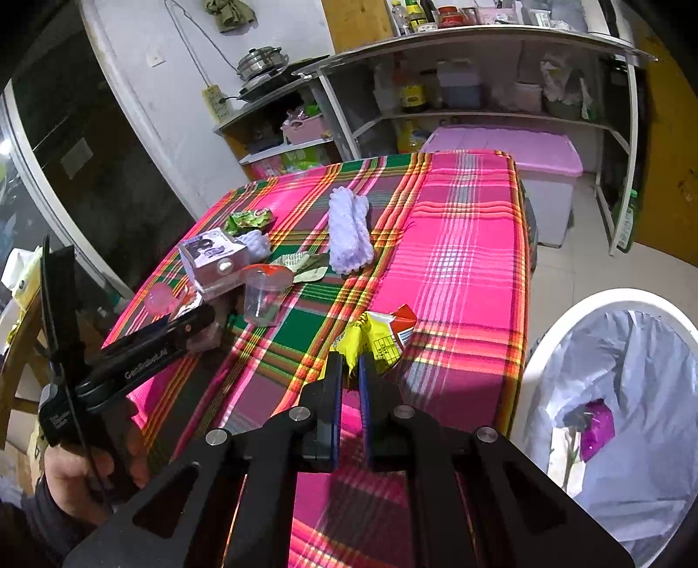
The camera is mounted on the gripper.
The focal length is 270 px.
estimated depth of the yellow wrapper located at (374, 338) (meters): 0.130
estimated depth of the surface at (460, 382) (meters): 0.132
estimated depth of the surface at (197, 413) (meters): 0.180
